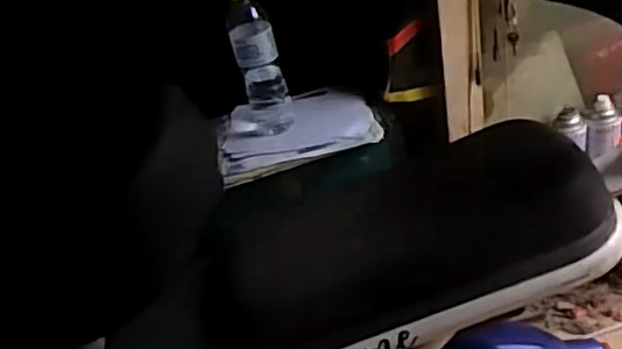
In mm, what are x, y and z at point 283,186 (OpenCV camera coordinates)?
(-40, 18, 1007)

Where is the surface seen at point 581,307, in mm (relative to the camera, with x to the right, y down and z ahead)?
(469, 231, 1175)

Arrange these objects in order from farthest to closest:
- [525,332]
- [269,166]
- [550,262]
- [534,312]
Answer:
1. [534,312]
2. [269,166]
3. [525,332]
4. [550,262]

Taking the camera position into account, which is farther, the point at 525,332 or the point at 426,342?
the point at 525,332

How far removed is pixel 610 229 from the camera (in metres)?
0.517

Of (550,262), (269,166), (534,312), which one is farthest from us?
(534,312)

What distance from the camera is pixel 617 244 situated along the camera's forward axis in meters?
0.516

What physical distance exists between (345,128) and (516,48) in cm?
29.3

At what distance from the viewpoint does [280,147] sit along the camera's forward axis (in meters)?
1.017

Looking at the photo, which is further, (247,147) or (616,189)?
(247,147)

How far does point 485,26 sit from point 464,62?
60mm

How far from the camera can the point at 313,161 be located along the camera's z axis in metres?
1.017

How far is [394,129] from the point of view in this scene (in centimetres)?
104.5

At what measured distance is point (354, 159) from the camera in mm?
1020

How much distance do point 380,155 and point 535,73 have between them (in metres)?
0.304

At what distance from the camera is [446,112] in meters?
1.098

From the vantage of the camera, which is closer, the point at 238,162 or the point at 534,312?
the point at 238,162

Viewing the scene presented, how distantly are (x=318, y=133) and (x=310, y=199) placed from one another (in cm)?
10.1

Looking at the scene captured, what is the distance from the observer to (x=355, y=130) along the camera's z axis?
1022mm

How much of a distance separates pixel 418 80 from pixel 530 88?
20.0 centimetres

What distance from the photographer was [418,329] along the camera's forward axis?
0.506 meters

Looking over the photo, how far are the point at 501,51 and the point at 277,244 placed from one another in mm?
638

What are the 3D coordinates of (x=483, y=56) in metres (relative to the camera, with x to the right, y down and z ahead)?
(0.265, -0.181, 1.060)
